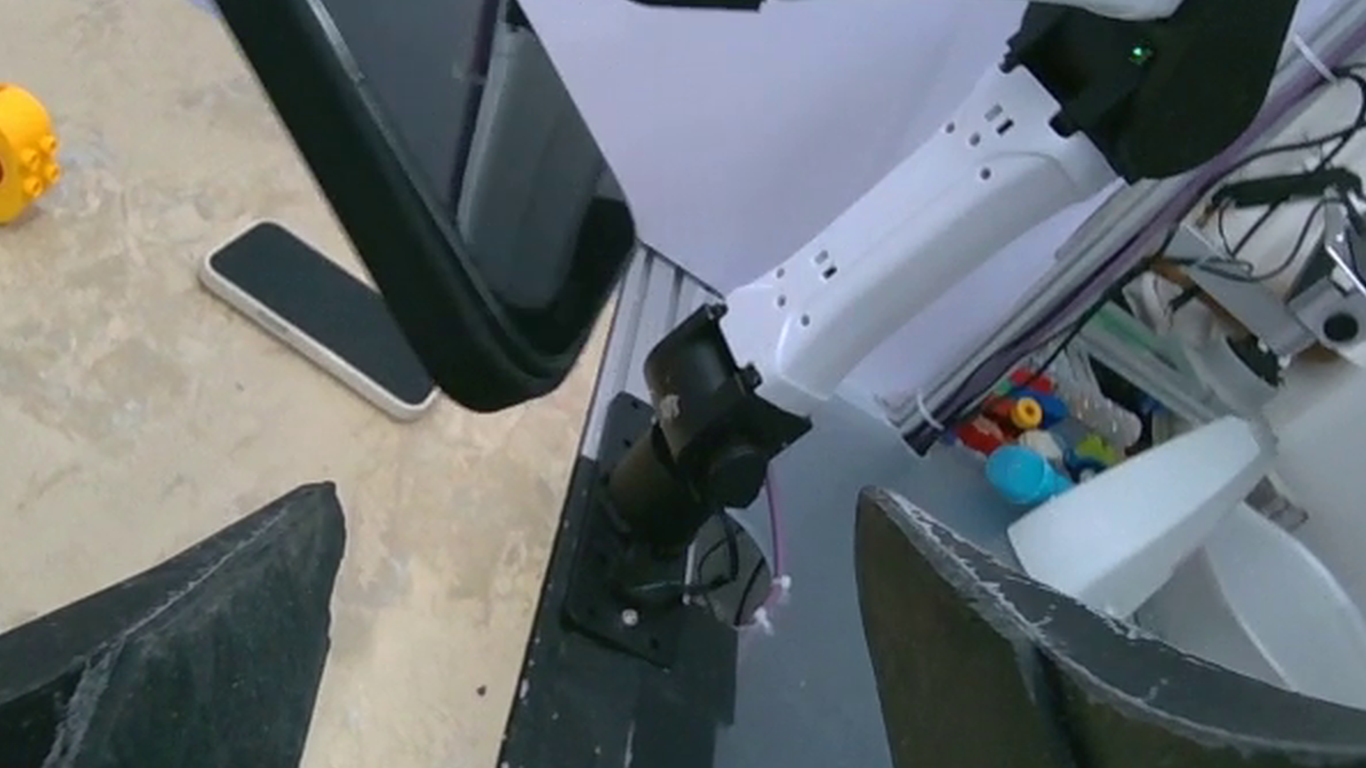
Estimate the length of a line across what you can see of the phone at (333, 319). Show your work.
Physical size ≈ 14.8 cm
Opposite edges: (226, 244), (437, 391)
Apparent size = √((437 - 226)² + (391 - 244)²) = 257 px
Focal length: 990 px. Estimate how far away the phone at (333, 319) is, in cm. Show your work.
Depth = focal length · physical size / apparent size = 990 · 14.8 / 257 = 57.0 cm
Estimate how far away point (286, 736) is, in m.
0.123
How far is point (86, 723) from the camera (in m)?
0.079
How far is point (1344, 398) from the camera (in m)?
1.441
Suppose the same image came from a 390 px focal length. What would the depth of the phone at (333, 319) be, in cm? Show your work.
Depth = focal length · physical size / apparent size = 390 · 14.8 / 257 = 22.5 cm
